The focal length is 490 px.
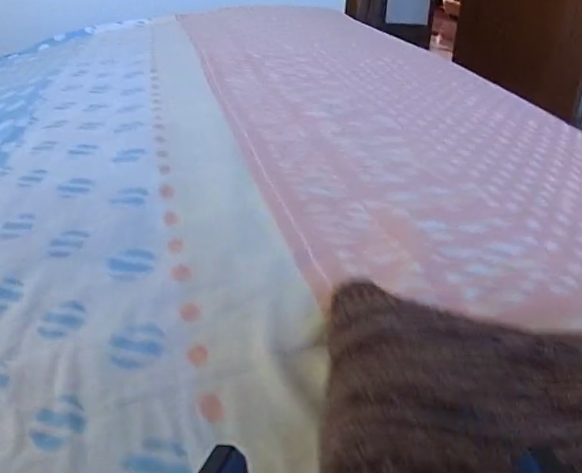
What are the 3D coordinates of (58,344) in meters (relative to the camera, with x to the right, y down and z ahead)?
(-0.128, 0.051, 0.235)

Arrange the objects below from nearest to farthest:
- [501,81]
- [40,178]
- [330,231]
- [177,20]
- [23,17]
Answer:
1. [330,231]
2. [40,178]
3. [177,20]
4. [23,17]
5. [501,81]

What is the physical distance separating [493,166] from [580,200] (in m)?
0.082

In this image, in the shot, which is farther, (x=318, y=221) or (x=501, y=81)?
(x=501, y=81)

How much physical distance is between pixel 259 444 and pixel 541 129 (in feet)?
1.546

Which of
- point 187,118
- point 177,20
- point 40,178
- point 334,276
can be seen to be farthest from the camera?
point 177,20

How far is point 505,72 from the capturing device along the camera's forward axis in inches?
90.51

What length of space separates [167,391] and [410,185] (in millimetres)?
236

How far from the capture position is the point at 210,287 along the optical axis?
0.267 metres

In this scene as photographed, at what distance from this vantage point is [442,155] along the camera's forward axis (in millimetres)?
403

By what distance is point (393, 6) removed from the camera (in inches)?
144.58

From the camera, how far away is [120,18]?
187.2 centimetres

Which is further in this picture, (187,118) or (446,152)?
(187,118)

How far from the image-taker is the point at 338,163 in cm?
39.2

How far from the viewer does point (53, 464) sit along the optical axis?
0.176 meters

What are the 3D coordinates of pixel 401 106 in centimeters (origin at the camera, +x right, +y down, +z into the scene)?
(11.7, -14.8, 51.4)

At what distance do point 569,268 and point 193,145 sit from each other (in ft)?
1.080

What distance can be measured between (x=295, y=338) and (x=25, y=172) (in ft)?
1.123

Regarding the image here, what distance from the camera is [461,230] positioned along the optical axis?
307 millimetres

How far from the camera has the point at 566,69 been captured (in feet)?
6.256

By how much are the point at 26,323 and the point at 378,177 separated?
0.887ft

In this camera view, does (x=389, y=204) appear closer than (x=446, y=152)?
Yes

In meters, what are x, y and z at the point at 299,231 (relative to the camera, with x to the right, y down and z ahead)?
(0.005, -0.003, 0.315)
